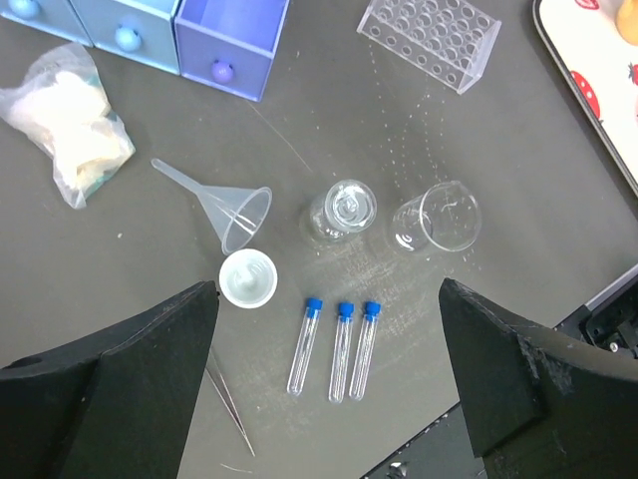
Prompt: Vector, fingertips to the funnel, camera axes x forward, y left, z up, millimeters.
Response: (148, 77, 46)

